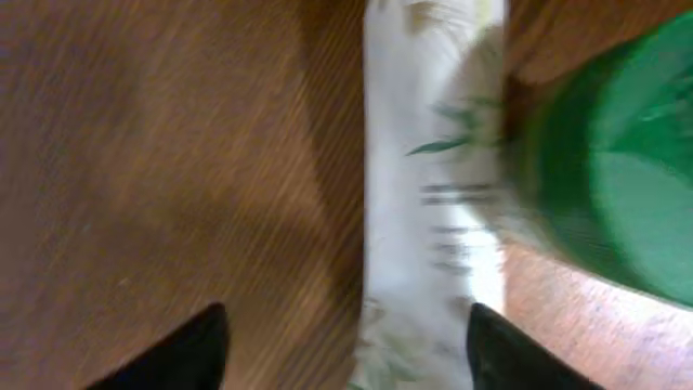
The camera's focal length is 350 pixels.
Q: i need the depth for the white packet at pixel (434, 217)
Report lengths in m. Answer in JSON.
A: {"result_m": 0.115}
Q: Could you tell me how far apart the white packet at pixel (434, 217) and pixel (119, 193) really are in m? Answer in JSON.
A: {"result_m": 0.142}
Q: Is pixel (293, 40) nearer the camera than pixel (375, 133), or is it the reverse? Answer in JSON.
A: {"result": "pixel (375, 133)"}
Q: What depth would a depth sensor at the camera report for pixel (116, 174) in m? Answer in JSON.
A: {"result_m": 0.162}
